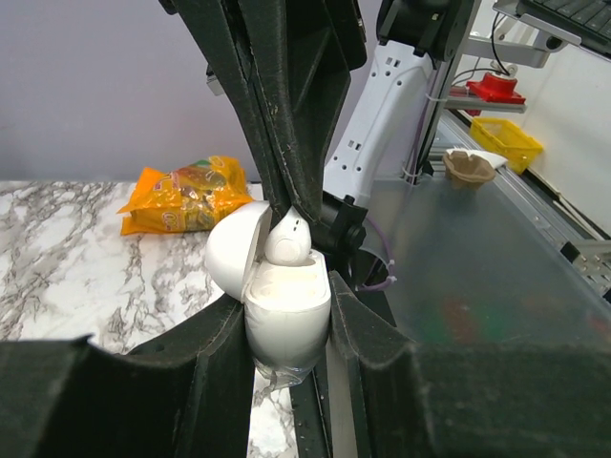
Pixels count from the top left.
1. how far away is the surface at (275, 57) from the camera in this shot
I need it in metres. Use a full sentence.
In this image, the depth of the surface at (275, 57) is roughly 0.119 m.
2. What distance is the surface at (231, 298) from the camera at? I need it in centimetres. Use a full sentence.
Measured from the camera, the surface at (231, 298) is 11.2 cm away.
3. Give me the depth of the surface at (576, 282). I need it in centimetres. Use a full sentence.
The surface at (576, 282) is at a depth of 63.9 cm.
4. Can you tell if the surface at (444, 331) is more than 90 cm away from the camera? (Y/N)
N
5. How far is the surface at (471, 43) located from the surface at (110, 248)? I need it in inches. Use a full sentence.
The distance of the surface at (471, 43) from the surface at (110, 248) is about 27.5 in.
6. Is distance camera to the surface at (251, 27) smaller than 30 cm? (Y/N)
Y
